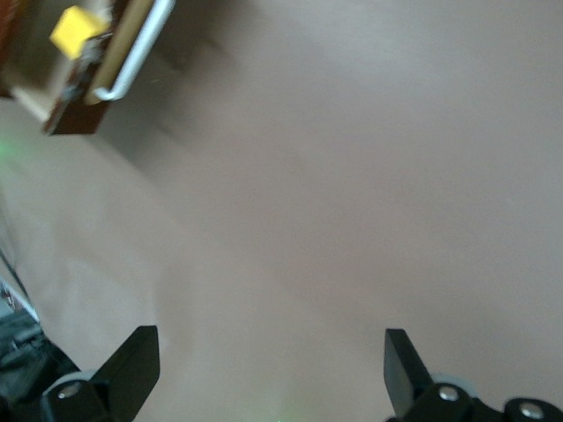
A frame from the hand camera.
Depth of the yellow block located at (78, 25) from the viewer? 48.8 centimeters
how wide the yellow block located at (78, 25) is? 6.5 centimeters
